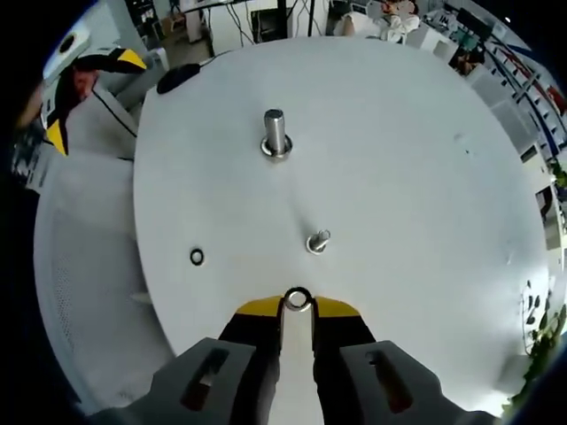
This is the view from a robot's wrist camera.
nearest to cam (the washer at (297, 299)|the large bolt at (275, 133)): the washer
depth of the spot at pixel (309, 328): 17cm
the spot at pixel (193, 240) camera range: 19cm
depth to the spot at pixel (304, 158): 22cm
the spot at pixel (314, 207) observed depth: 20cm
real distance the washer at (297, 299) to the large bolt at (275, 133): 15cm
